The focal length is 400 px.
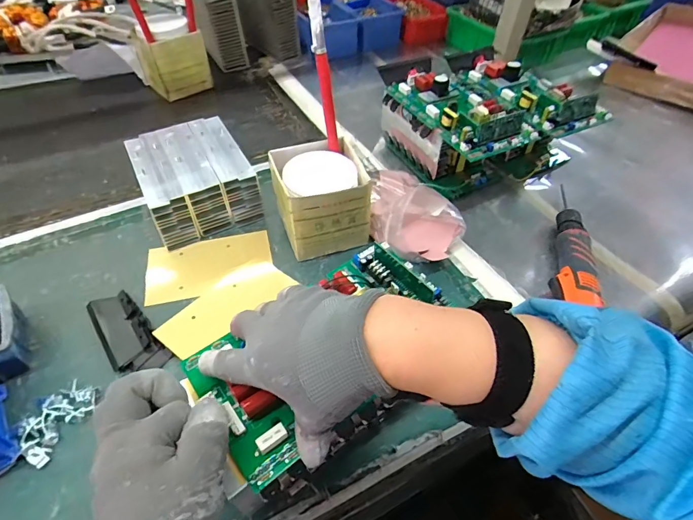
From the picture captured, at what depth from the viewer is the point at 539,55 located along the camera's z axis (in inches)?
33.91

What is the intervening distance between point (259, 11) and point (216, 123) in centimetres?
42.8

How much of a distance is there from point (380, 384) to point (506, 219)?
0.450 m

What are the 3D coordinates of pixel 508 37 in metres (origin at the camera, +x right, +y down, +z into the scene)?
(0.304, -0.418, 0.745)

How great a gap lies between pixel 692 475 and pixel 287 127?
71.3 cm

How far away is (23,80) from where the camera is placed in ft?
2.788

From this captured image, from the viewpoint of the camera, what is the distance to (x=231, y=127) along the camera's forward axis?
0.754 m

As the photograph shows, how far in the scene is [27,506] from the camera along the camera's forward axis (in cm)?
34.7

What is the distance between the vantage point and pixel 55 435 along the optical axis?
38.0 centimetres

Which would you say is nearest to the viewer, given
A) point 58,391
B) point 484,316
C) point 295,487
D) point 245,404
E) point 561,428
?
point 561,428

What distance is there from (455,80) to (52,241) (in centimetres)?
66.0

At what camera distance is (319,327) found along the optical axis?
23.6 centimetres

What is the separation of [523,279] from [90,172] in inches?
26.94

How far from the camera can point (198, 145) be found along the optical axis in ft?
1.849

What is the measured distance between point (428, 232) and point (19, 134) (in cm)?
81.4

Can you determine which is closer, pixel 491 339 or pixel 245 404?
pixel 491 339

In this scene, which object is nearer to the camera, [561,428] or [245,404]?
[561,428]

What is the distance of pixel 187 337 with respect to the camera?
447 millimetres

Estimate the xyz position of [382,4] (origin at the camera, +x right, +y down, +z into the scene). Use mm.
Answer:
(89, -632, 981)

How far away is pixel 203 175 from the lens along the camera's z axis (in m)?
0.525

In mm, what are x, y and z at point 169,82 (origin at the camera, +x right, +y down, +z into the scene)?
(-348, -349, 777)

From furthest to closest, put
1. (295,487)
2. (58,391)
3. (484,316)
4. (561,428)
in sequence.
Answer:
(58,391), (295,487), (484,316), (561,428)
